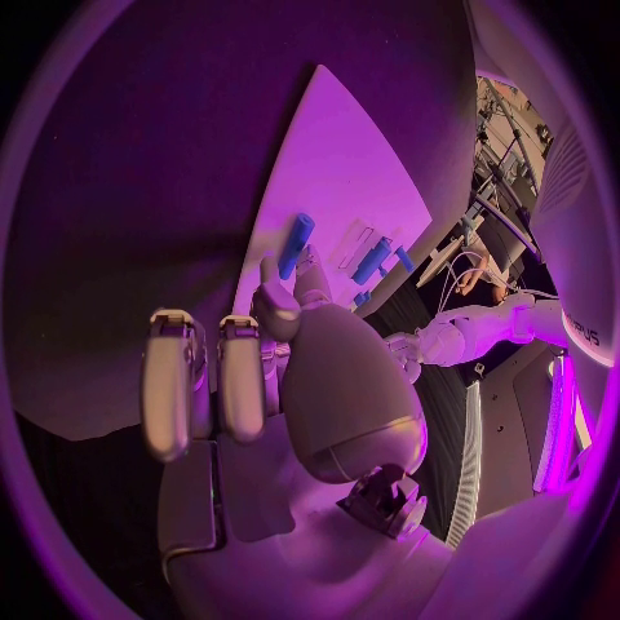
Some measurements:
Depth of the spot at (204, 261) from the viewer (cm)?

About 11.4 centimetres

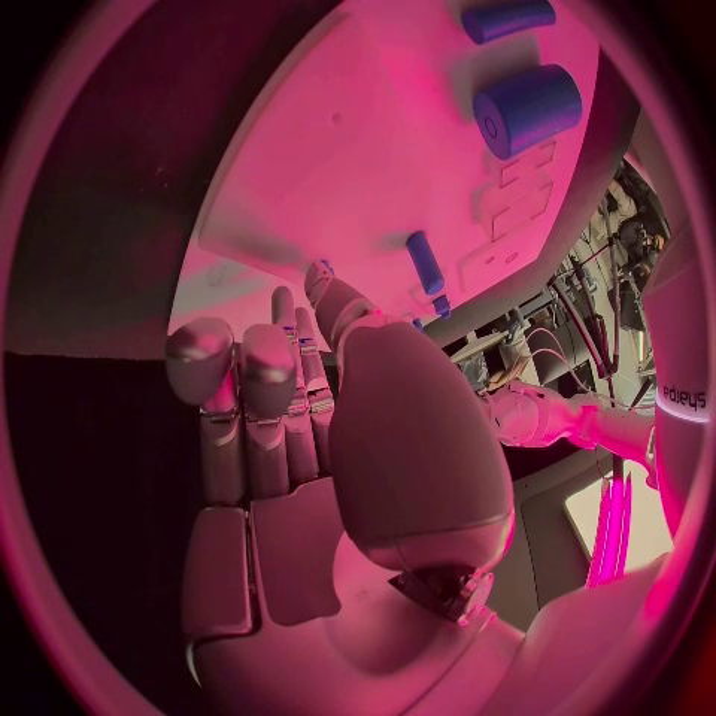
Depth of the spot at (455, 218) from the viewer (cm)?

About 14.6 centimetres

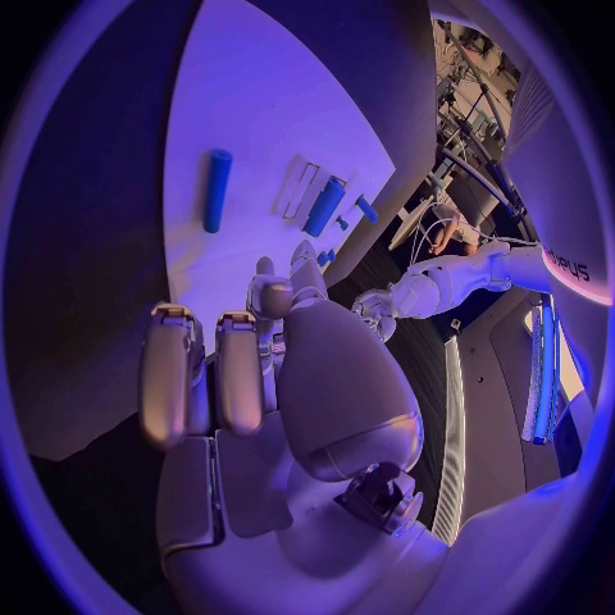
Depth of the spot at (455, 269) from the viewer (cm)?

About 32.6 centimetres

